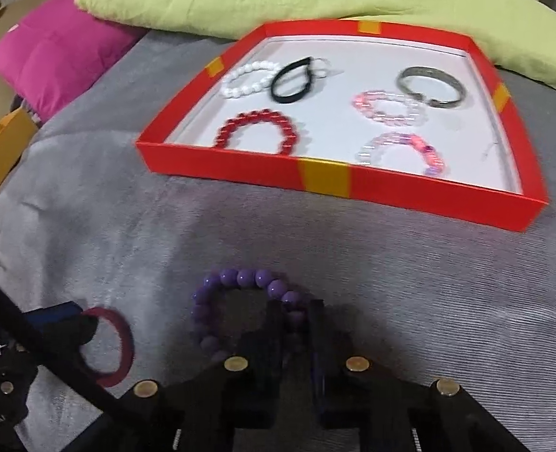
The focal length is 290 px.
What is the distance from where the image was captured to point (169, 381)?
121 mm

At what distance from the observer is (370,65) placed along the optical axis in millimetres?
248

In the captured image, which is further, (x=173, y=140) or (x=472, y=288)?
(x=173, y=140)

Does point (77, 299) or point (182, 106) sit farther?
point (182, 106)

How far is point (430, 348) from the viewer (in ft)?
0.355

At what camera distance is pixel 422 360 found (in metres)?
0.107

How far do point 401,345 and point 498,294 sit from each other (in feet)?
0.195

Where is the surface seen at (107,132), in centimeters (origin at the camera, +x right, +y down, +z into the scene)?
(-18.5, -10.1, 26.7)

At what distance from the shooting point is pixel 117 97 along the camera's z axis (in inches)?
12.65

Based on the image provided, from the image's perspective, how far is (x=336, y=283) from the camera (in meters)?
0.135

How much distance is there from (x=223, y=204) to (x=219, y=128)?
0.076 meters

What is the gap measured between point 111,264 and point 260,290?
0.102 m

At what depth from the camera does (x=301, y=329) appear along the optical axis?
0.123m

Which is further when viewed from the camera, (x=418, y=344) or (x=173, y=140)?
(x=173, y=140)

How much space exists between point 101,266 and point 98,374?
70 mm

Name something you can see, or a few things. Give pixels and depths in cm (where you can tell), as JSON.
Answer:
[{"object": "red box lid", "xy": [431, 191], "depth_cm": 13.3}, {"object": "purple bead bracelet", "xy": [239, 279]}]

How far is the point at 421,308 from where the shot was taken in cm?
12.0

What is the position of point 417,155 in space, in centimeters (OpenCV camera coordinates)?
(8.8, -4.5, 16.8)
